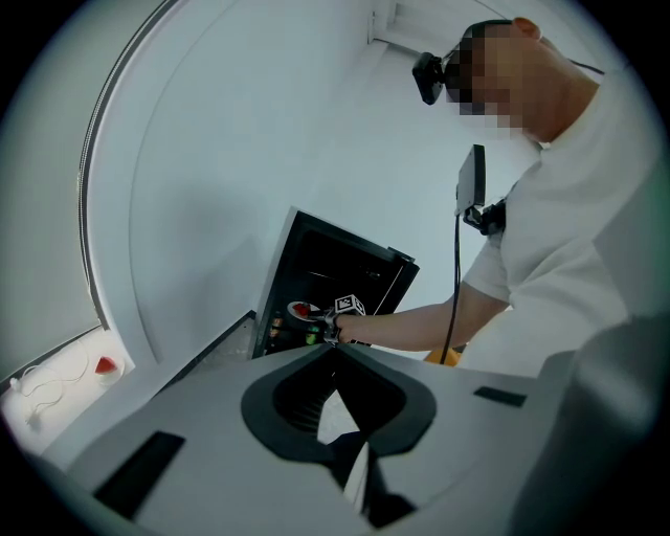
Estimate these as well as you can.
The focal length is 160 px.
[request] Work out whether the point at 188,247 or the point at 441,294 is the more distant one.
1: the point at 188,247
2: the point at 441,294
[reply] 2
[request] need distance the point at 412,250 to the point at 441,294
1: 987 millimetres
2: 454 millimetres
[reply] 2
[request] The point at 215,297 from the point at 451,168, distance?
1: 1729 millimetres
2: 901 millimetres
3: 469 millimetres
[reply] 1
[request] Camera distance of the point at 412,250?
1: 1053 millimetres
2: 749 millimetres
[reply] 1
[request] What's the range from the camera to the point at 451,168?
1: 1362 millimetres
2: 859 millimetres
[reply] 2
[request] Given 1300 millimetres, is the point at 442,242 nearer the camera than that?
1: Yes
2: No
[reply] 1
[request] Distance, the point at 188,247 to the point at 442,137?
1: 3487 millimetres
2: 733 millimetres
3: 1599 millimetres
[reply] 3
